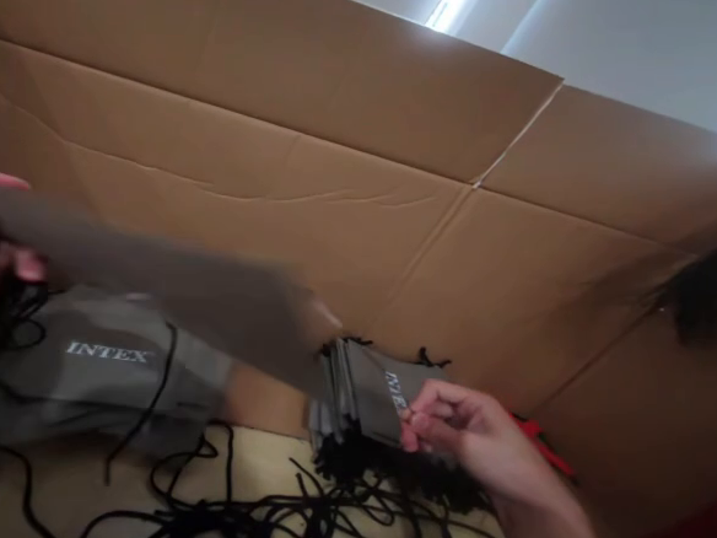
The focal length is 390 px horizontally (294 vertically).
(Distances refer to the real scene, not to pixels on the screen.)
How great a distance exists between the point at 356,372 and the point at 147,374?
0.285m

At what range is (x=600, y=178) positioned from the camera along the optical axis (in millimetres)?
574

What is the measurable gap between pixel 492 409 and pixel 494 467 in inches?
2.34

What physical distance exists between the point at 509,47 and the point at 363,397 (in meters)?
0.649

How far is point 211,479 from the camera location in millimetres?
418

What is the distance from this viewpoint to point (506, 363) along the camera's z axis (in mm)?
752

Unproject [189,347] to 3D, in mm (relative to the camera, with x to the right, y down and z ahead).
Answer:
(-221, 138, 490)

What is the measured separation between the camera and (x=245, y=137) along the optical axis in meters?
0.451

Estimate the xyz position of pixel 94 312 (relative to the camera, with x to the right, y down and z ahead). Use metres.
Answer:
(-0.333, 0.077, 0.446)

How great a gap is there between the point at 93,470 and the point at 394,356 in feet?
1.534

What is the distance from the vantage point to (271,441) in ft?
1.643

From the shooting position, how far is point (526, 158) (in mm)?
547

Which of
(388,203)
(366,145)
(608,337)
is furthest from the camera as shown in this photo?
(608,337)

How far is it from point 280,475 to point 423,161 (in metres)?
0.529

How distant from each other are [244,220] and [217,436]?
360 mm

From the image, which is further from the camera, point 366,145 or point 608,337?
point 608,337

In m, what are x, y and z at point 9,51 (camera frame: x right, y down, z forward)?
(-0.397, -0.333, 0.349)

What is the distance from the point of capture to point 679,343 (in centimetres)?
58.3

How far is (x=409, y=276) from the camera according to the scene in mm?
636

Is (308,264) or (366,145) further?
(308,264)

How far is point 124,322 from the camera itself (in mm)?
457

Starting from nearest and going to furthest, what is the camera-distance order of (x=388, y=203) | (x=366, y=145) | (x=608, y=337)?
1. (x=366, y=145)
2. (x=388, y=203)
3. (x=608, y=337)

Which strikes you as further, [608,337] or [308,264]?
[608,337]
